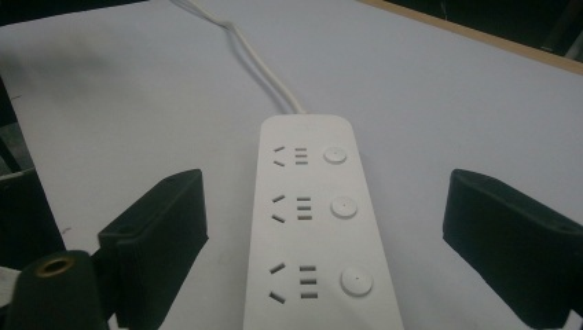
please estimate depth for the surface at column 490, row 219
The camera is 78 millimeters from the surface at column 490, row 219.
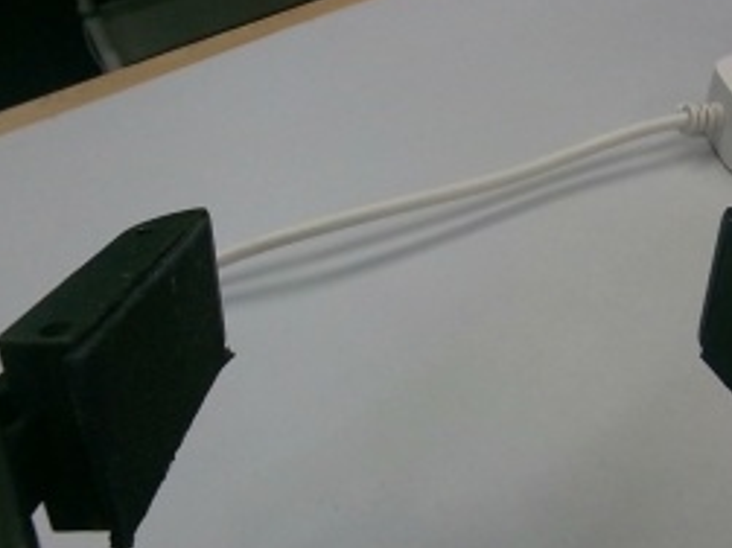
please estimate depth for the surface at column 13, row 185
The camera is 385 millimeters from the surface at column 13, row 185.
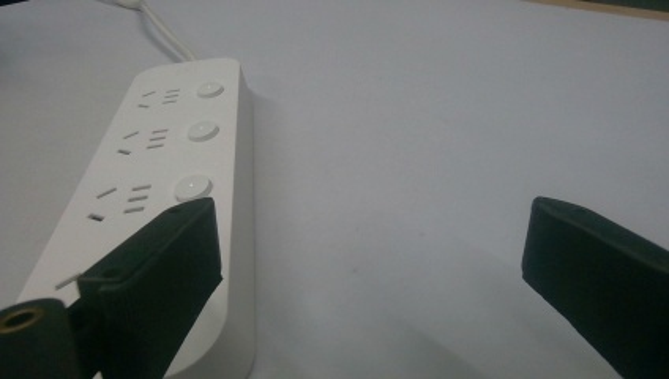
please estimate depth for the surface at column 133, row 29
The camera is 376 millimeters from the surface at column 133, row 29.
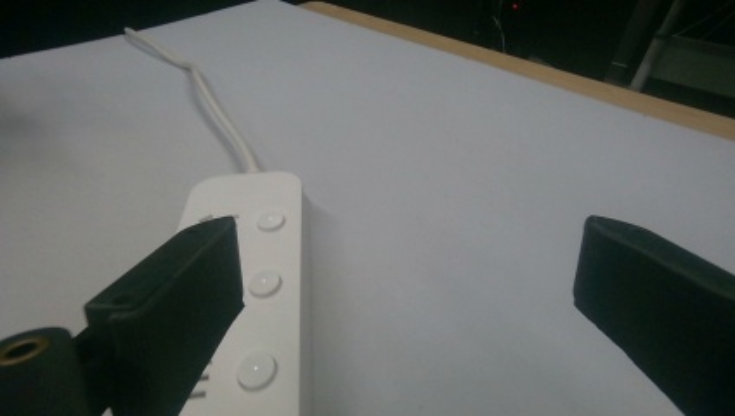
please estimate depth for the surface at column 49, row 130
The camera is 336 millimeters from the surface at column 49, row 130.
